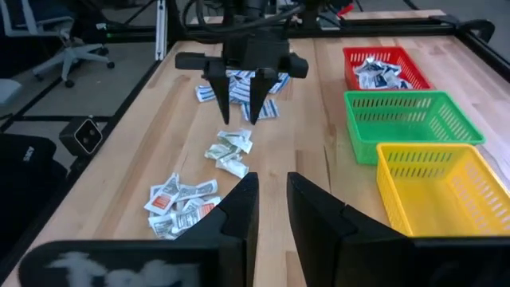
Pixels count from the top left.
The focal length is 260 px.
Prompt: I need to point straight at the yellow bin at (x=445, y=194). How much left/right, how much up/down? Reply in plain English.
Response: In the wrist camera view, aligning the jaws with the yellow bin at (x=445, y=194) takes a move of 227 mm right and 118 mm down.

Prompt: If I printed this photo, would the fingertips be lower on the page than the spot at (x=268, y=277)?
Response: No.

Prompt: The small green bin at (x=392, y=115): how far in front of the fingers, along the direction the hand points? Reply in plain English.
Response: Only counting the approach direction, the small green bin at (x=392, y=115) is forward of the fingertip plane by 305 mm.

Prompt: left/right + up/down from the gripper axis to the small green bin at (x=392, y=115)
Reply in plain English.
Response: In gripper coordinates, pointing the fingers straight at the small green bin at (x=392, y=115) calls for a shift of 210 mm right and 50 mm down.

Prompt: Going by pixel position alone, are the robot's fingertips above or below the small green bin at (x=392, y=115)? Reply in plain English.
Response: In the photo, the robot's fingertips are below the small green bin at (x=392, y=115).

